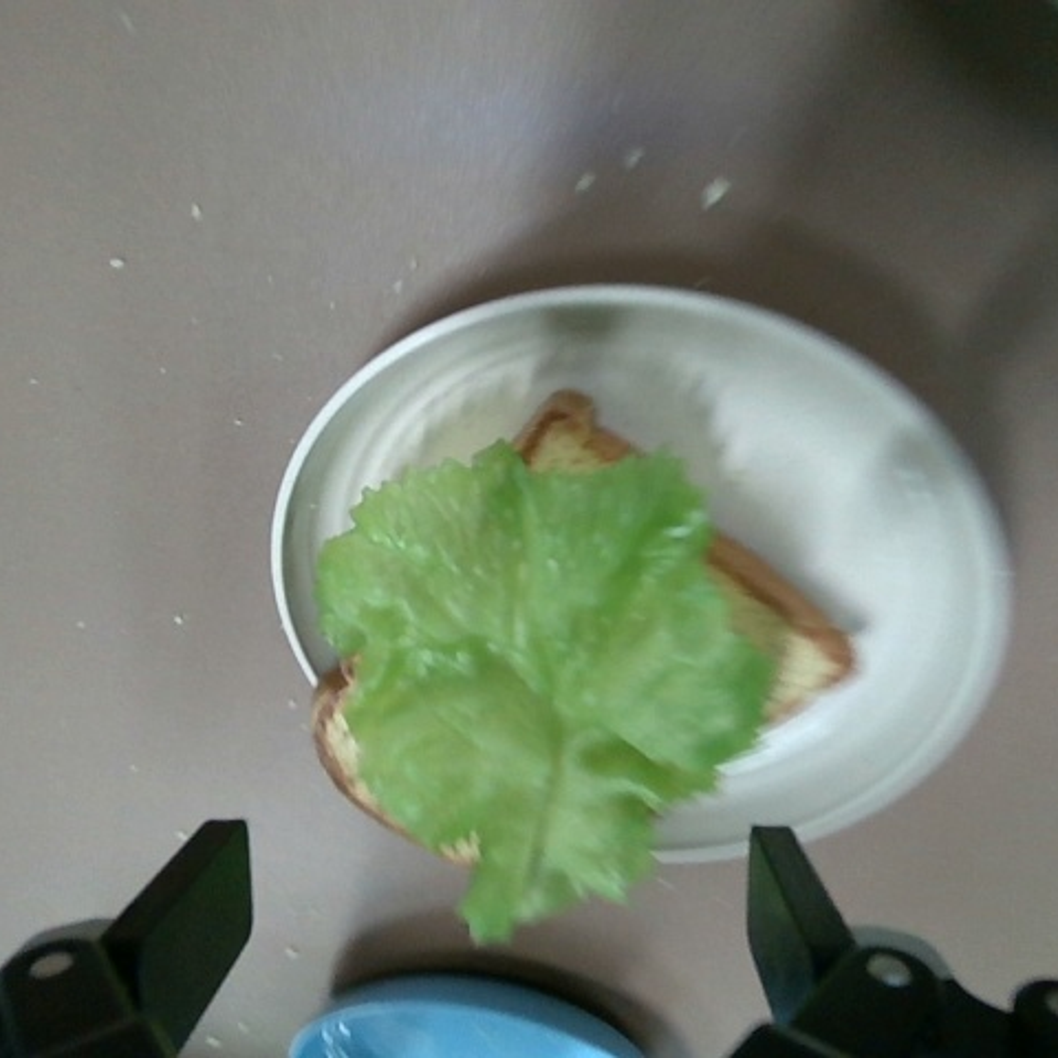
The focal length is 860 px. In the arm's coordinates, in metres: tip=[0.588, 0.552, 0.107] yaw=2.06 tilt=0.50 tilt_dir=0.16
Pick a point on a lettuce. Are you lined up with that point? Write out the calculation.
Lettuce: pixel (534, 640)
Going straight down, the gripper lands at: (550, 674)
Gap right in the image ~ -0.004 m
Gap up in the image ~ 0.008 m
Image right, in the arm's axes = (cos(yaw), sin(yaw)) = (cos(2.06), sin(2.06)) = (-0.470, 0.883)
Image up, in the arm's axes = (-sin(yaw), cos(yaw)) = (-0.883, -0.470)
Move = gap right * image right + gap up * image up = -0.004 * (-0.470, 0.883) + 0.008 * (-0.883, -0.470) = (-0.005, -0.007) m
Goal = tip + move = (0.588, 0.552) + (-0.005, -0.007) = (0.583, 0.545) m
Length of the move = sqrt((-0.005)**2 + (-0.007)**2) = 0.009 m
Lined up (within 0.02 m)? 0.009 < 0.02, so yes
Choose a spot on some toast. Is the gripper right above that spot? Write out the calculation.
Toast: pixel (796, 640)
Going straight down, the gripper lands at: (550, 674)
Gap right in the image ~ 0.062 m
Gap up in the image ~ -0.017 m (measured in the arm's xy plane; from this camera angle, the point appears above the landing spot)
Image right, in the arm's axes = (cos(yaw), sin(yaw)) = (cos(2.06), sin(2.06)) = (-0.470, 0.883)
Image up, in the arm's axes = (-sin(yaw), cos(yaw)) = (-0.883, -0.470)
Move = gap right * image right + gap up * image up = 0.062 * (-0.470, 0.883) + (-0.017) * (-0.883, -0.470) = (-0.014, 0.063) m
Goal = tip + move = (0.588, 0.552) + (-0.014, 0.063) = (0.574, 0.615) m
Length of the move = sqrt((-0.014)**2 + 0.063**2) = 0.065 m
Lined up (within 0.02 m)? 0.065 >= 0.02, so no
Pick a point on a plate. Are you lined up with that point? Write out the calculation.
Plate: pixel (889, 486)
Going straight down, the gripper lands at: (550, 674)
Gap right in the image ~ 0.080 m
Gap up in the image ~ 0.027 m
Image right, in the arm's axes = (cos(yaw), sin(yaw)) = (cos(2.06), sin(2.06)) = (-0.470, 0.883)
Image up, in the arm's axes = (-sin(yaw), cos(yaw)) = (-0.883, -0.470)
Move = gap right * image right + gap up * image up = 0.080 * (-0.470, 0.883) + 0.027 * (-0.883, -0.470) = (-0.061, 0.058) m
Goal = tip + move = (0.588, 0.552) + (-0.061, 0.058) = (0.527, 0.610) m
Length of the move = sqrt((-0.061)**2 + 0.058**2) = 0.084 m
Lined up (within 0.02 m)? 0.084 >= 0.02, so no
